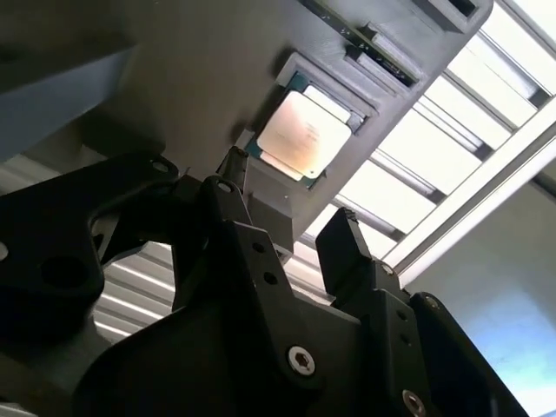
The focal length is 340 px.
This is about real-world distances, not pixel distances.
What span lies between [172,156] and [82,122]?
0.177ft

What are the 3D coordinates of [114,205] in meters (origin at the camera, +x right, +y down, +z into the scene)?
(-0.040, -0.001, 0.084)

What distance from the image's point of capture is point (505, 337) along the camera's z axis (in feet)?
5.438

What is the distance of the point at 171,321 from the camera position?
0.224 feet

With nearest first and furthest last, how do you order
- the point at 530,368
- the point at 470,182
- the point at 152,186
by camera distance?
the point at 152,186 → the point at 470,182 → the point at 530,368

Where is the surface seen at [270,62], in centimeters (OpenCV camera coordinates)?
(-0.4, -7.8, 18.2)

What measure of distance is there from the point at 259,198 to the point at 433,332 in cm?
14.5

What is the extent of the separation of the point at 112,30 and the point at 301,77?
0.099 m

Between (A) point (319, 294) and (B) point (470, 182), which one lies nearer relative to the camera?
(B) point (470, 182)

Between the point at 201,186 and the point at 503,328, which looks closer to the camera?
the point at 201,186

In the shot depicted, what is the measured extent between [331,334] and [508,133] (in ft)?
0.659

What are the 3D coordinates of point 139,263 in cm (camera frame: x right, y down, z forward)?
(-10.7, 4.3, 26.7)

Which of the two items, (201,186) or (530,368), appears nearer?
(201,186)

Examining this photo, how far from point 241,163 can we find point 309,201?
99 mm

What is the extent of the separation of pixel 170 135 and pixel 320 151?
88 millimetres

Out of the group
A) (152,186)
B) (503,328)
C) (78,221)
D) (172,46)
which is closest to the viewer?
(78,221)

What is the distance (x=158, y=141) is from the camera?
205 mm

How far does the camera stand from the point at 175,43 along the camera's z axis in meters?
0.177

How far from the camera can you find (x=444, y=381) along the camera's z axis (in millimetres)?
91

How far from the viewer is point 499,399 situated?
0.081 meters

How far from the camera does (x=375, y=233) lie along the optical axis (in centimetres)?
25.3

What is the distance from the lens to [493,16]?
0.178 metres

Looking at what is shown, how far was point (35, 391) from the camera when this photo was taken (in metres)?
0.055
